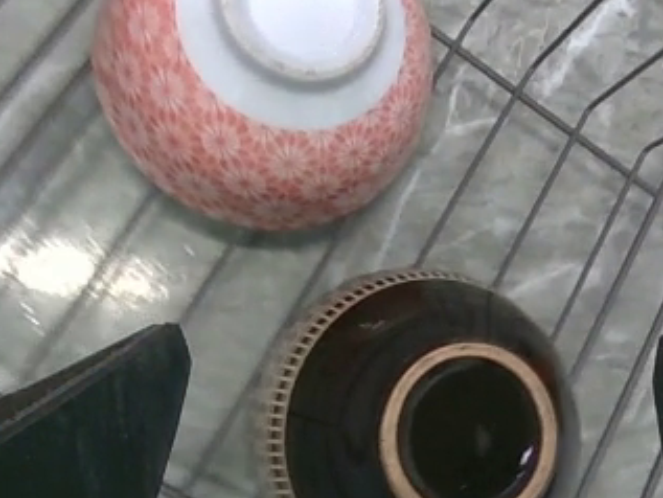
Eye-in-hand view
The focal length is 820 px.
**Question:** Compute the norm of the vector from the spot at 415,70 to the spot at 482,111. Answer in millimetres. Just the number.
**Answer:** 83

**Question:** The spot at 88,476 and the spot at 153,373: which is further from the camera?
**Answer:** spot at 153,373

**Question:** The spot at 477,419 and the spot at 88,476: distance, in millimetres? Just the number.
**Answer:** 139

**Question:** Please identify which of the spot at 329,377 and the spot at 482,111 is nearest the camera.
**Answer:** spot at 329,377

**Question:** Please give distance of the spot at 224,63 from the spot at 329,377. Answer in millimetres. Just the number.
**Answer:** 96

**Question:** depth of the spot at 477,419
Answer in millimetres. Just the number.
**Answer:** 231

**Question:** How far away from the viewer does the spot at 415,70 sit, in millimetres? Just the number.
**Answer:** 266

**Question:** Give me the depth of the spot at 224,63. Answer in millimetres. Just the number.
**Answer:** 240

